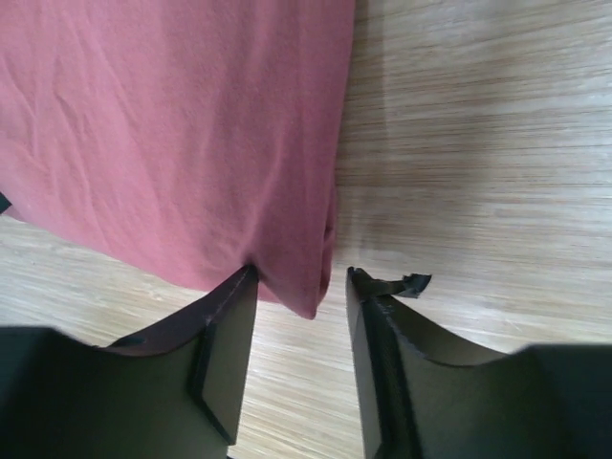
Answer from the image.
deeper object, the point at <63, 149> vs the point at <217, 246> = The point at <63, 149>.
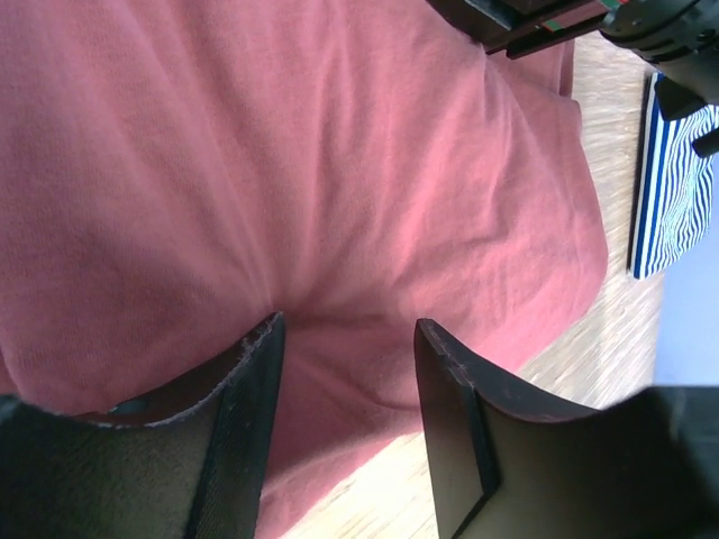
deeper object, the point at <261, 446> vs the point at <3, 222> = The point at <261, 446>.
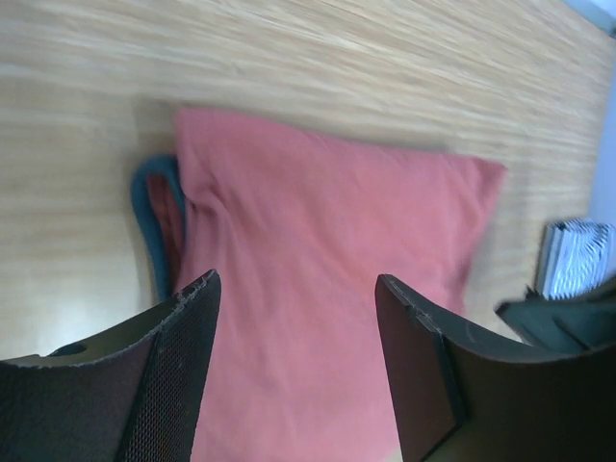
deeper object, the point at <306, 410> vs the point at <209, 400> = The point at <306, 410>.
